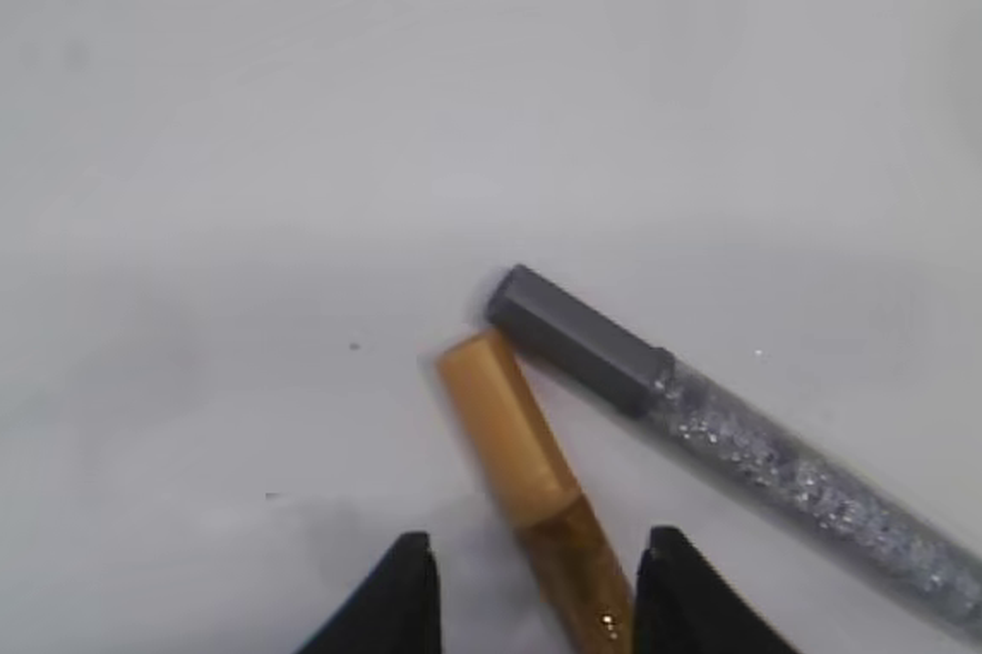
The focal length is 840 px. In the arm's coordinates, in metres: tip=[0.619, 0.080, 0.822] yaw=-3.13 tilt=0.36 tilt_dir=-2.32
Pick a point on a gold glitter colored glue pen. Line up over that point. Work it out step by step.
Gold glitter colored glue pen: pixel (576, 565)
Going straight down, the gripper lands at: (498, 506)
Error right in the picture: about 0.013 m
Error up in the picture: about -0.010 m
Picture right, in the arm's axes = (cos(yaw), sin(yaw)) = (cos(-3.13), sin(-3.13)) = (-1.000, -0.012)
Picture up, in the arm's axes = (-sin(yaw), cos(yaw)) = (0.012, -1.000)
Move = error right * picture right + error up * picture up = 0.013 * (-1.000, -0.012) + (-0.010) * (0.012, -1.000) = (-0.013, 0.010) m
Goal = tip + move = (0.619, 0.080) + (-0.013, 0.010) = (0.606, 0.090) m
Distance to move = sqrt((-0.013)^2 + 0.010^2) = 0.016 m
Lined up already (within 0.02 m)? 0.016 < 0.02, so yes
